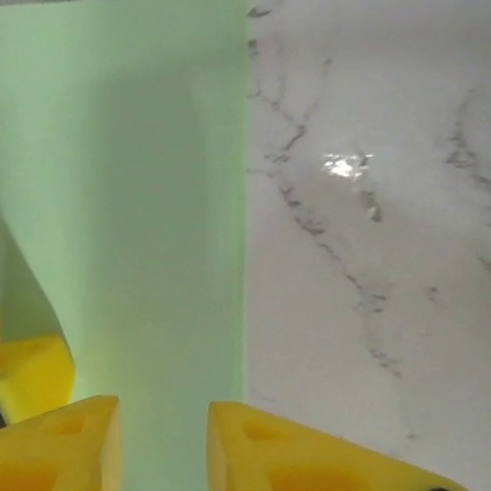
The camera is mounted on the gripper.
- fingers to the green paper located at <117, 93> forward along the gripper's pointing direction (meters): 0.09
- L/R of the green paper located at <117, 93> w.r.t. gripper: left
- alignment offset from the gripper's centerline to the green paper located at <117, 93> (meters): left 0.01 and up 0.03
